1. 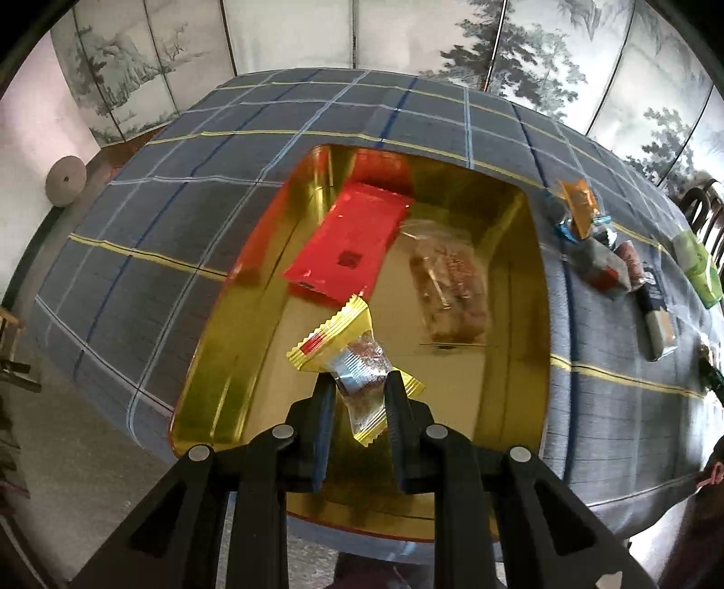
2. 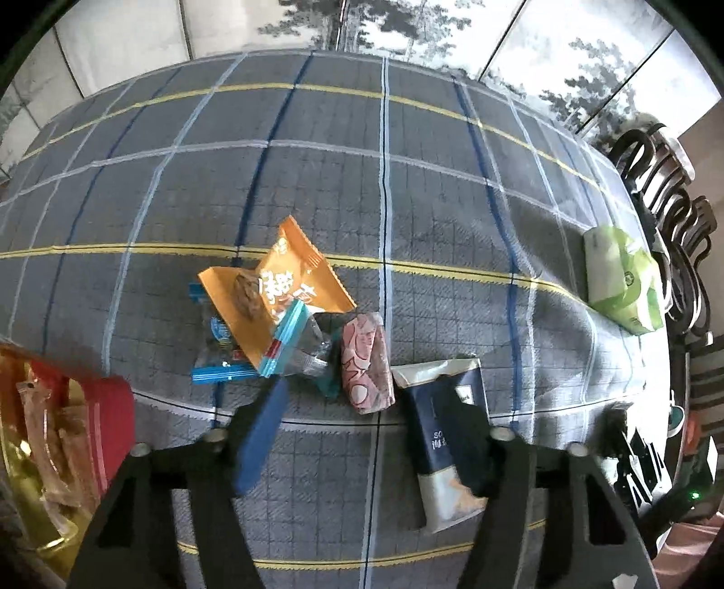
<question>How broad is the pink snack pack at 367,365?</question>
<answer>2.5 centimetres</answer>
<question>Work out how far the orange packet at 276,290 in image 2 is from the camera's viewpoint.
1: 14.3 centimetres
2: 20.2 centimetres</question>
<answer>1</answer>
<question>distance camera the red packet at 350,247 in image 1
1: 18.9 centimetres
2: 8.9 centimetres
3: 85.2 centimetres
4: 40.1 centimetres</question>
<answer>1</answer>
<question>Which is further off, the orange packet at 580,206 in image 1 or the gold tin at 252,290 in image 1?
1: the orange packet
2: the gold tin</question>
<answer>1</answer>
